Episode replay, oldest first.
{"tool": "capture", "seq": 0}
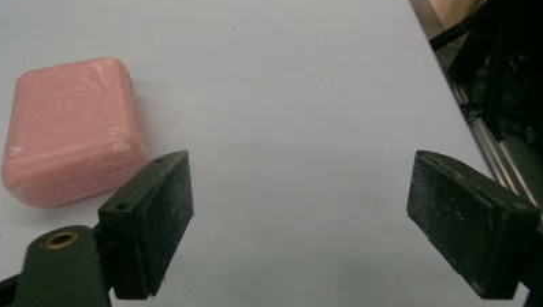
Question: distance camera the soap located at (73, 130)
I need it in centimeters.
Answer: 13cm

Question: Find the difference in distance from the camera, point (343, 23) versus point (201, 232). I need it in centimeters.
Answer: 11cm

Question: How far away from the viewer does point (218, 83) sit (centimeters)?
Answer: 19cm

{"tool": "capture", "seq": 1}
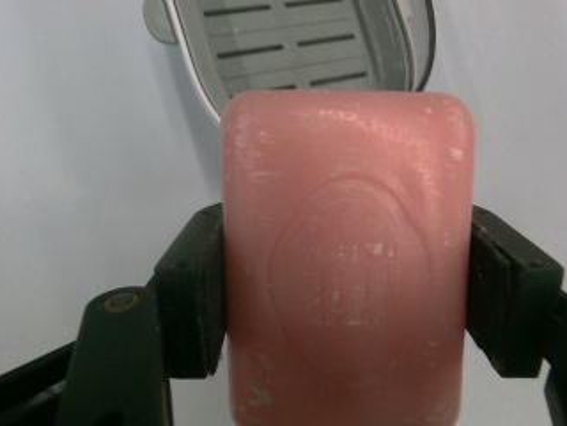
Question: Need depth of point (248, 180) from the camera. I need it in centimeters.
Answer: 7cm

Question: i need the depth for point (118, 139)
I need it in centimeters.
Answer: 18cm

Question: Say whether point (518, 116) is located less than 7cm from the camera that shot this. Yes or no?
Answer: no

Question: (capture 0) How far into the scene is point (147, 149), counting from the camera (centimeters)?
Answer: 14cm

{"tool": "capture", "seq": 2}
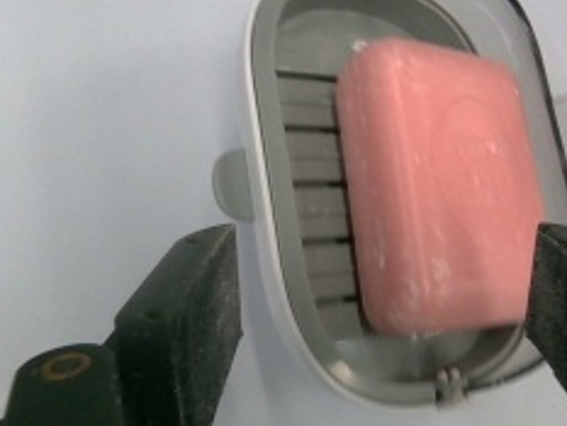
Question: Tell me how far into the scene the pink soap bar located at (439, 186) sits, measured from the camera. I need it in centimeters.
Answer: 13cm

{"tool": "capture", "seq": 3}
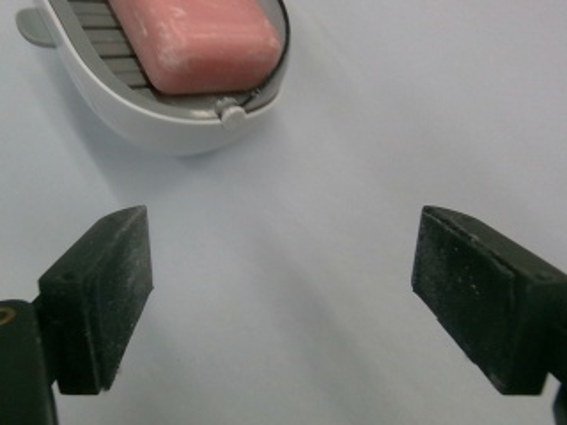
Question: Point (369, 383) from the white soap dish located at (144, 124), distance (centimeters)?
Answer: 13cm

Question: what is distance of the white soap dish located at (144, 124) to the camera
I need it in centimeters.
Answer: 13cm

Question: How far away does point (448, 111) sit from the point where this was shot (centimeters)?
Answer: 20cm

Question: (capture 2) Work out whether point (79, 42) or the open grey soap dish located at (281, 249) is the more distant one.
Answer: point (79, 42)

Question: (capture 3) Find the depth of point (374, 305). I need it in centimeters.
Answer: 16cm

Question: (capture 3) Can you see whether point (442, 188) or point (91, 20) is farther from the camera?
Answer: point (442, 188)

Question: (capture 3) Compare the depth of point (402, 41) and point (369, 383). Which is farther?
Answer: point (402, 41)

